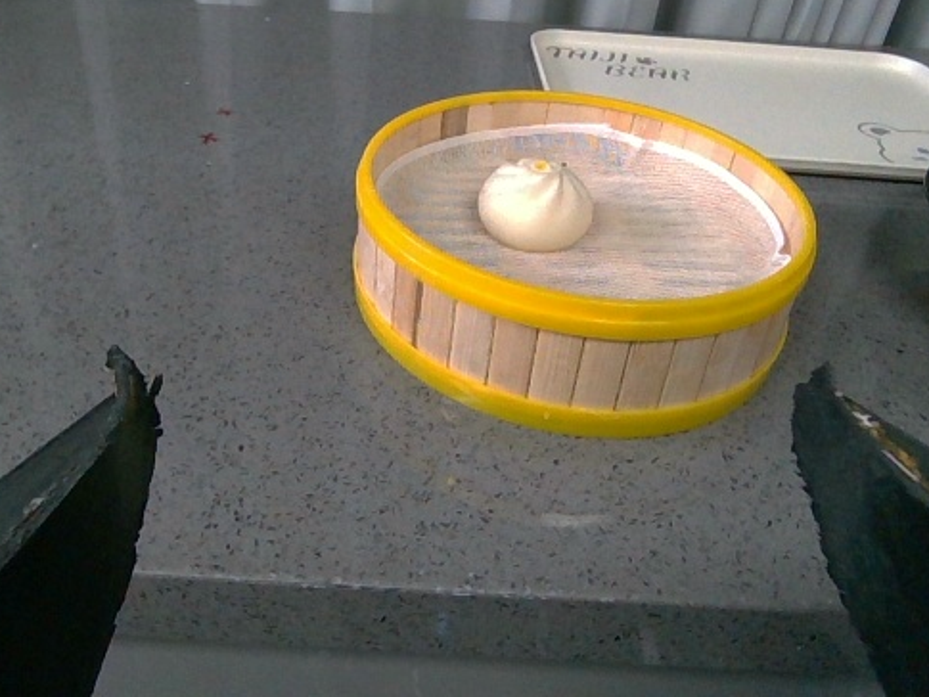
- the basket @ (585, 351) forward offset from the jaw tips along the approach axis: 6.2 in
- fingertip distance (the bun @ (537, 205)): 10.8 in
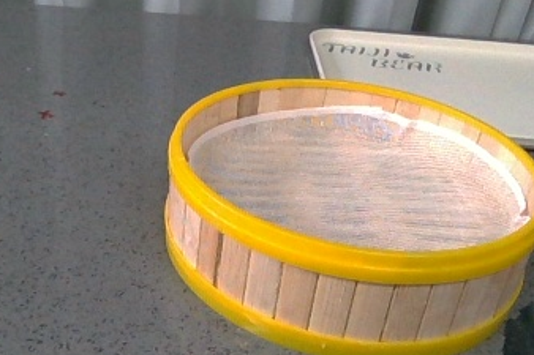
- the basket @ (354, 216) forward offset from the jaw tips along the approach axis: 9.7 in
